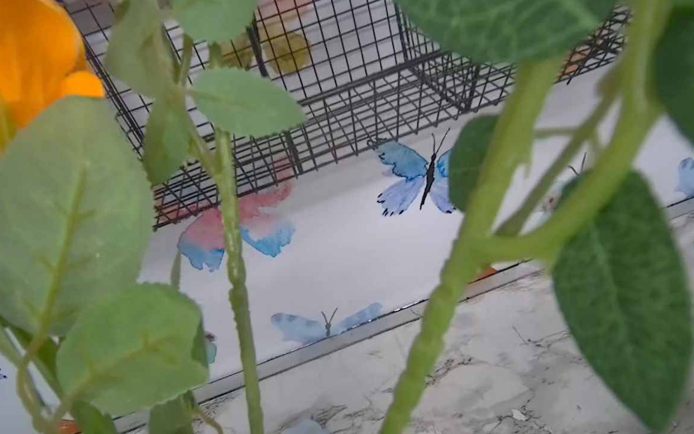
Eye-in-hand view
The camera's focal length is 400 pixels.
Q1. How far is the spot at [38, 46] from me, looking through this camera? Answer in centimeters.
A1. 11.0 centimeters.

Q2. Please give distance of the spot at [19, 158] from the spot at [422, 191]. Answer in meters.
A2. 0.379 meters.

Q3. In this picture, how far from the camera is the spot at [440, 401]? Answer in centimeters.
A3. 38.8 centimeters.

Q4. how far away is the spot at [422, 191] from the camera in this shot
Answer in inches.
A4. 17.4 inches.

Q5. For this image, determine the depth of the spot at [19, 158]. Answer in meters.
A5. 0.103 meters.

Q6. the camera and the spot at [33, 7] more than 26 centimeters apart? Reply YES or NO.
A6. NO.

